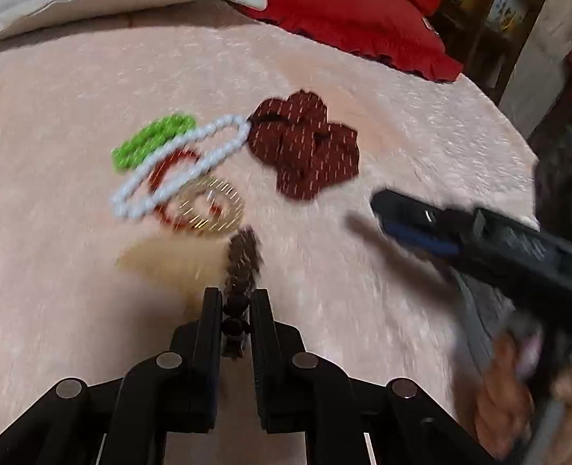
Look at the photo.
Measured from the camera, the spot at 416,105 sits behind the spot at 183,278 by 7.3 inches.
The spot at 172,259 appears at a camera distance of 7.0 inches.
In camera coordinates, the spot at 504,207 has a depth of 12.5 inches.
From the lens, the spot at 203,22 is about 12.9 inches away.
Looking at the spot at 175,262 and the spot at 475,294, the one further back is the spot at 475,294.
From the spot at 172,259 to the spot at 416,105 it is 13.4 inches.
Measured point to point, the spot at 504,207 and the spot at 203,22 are 16.6 inches apart.
